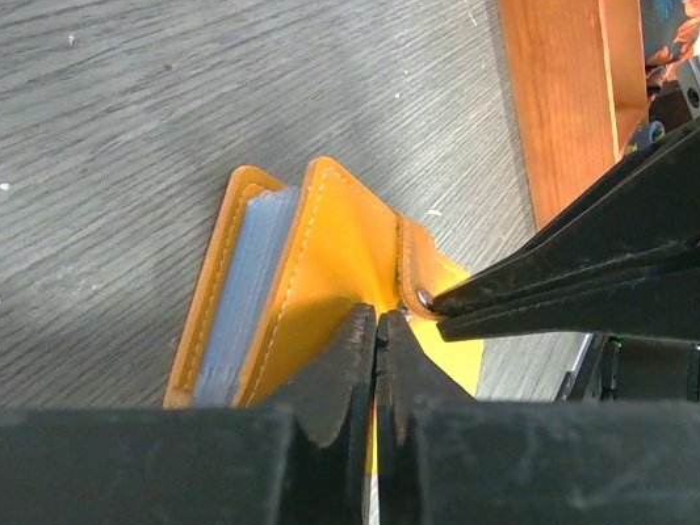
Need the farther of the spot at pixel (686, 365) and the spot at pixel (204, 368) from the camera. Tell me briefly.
That would be the spot at pixel (686, 365).

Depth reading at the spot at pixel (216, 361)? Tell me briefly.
Somewhere near 13.6 cm.

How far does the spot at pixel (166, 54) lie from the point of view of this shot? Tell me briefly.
Estimated at 13.2 cm.

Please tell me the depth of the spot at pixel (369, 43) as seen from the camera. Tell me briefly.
It's roughly 19.3 cm from the lens.

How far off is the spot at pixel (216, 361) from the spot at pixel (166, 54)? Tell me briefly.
My estimate is 7.2 cm.

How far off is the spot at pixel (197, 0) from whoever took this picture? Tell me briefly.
The camera is 13.7 cm from the spot at pixel (197, 0).

